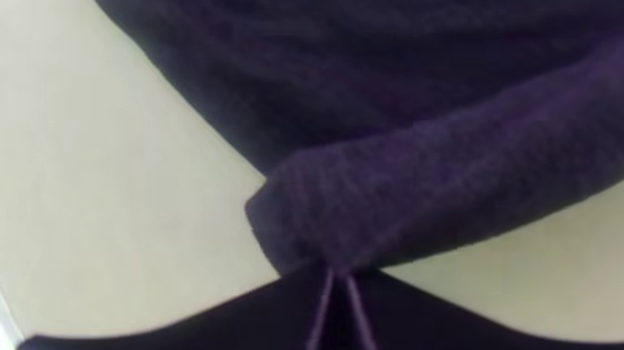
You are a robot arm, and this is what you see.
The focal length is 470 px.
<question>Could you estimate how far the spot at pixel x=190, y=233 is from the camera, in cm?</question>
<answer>about 21.9 cm</answer>
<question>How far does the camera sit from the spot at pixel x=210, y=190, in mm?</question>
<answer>about 213 mm</answer>
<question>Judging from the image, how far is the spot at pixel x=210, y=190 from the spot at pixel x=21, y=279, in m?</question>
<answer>about 0.152 m</answer>
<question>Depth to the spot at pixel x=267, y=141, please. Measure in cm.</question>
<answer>about 20.0 cm</answer>
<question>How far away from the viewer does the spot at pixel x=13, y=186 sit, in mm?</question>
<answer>about 238 mm</answer>
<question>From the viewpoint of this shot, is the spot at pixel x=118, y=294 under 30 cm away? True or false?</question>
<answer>true</answer>
